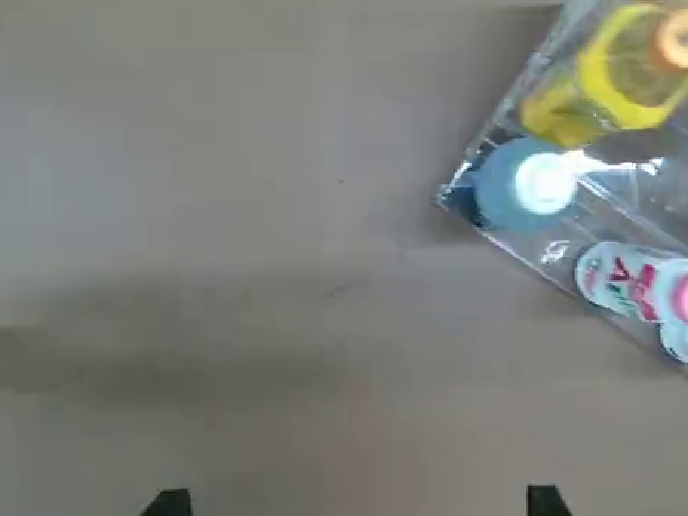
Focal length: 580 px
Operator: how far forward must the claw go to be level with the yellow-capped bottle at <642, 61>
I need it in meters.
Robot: 0.154
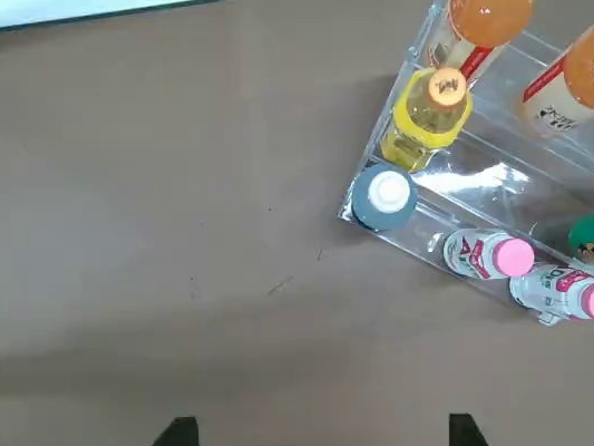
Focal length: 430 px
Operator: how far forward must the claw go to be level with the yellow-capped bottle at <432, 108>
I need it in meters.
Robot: 0.195
